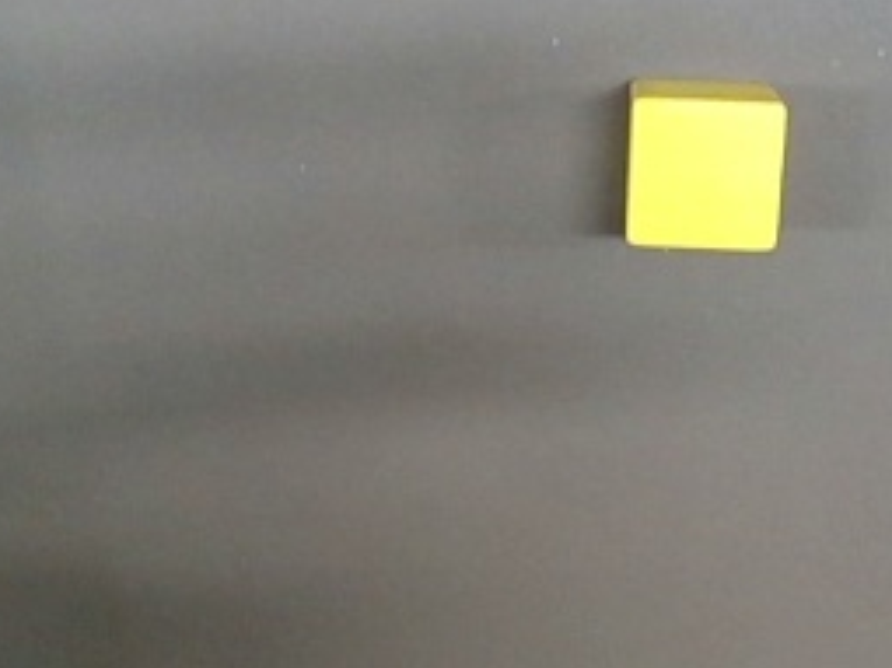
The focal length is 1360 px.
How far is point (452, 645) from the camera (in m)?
0.545
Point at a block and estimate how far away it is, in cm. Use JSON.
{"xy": [708, 166], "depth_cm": 45.0}
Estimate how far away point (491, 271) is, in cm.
50.0
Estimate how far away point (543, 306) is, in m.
0.505
